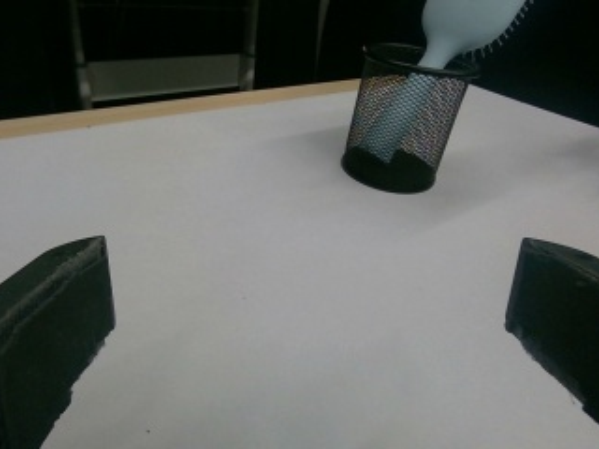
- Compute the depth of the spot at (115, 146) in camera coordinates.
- It's roughly 336 mm from the lens.
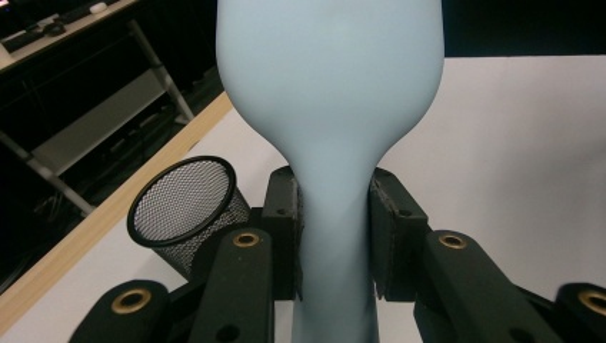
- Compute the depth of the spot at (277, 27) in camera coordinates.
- It's roughly 82 mm from the lens.
